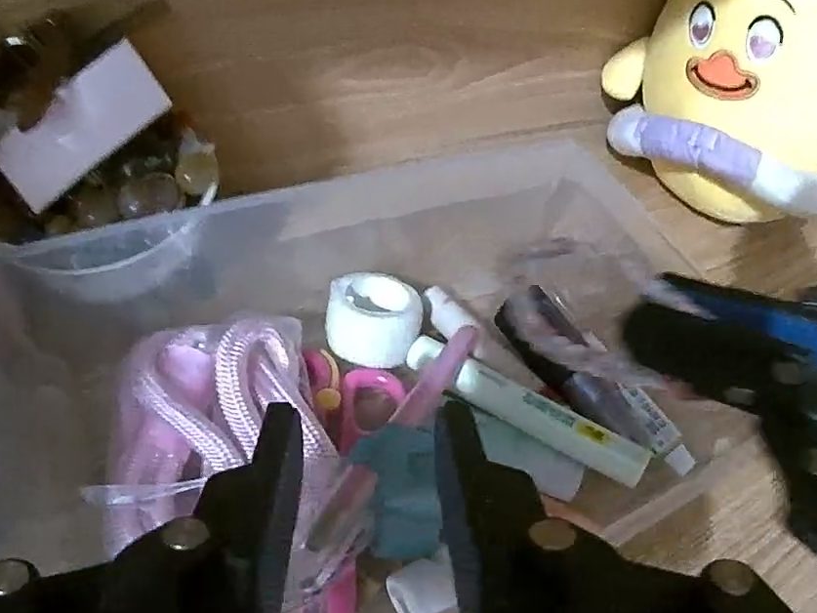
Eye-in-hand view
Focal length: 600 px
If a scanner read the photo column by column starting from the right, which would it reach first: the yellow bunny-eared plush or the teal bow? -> the yellow bunny-eared plush
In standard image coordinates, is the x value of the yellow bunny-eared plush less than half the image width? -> no
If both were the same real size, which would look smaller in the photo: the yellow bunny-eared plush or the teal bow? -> the yellow bunny-eared plush
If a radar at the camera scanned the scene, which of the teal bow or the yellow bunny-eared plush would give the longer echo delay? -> the yellow bunny-eared plush
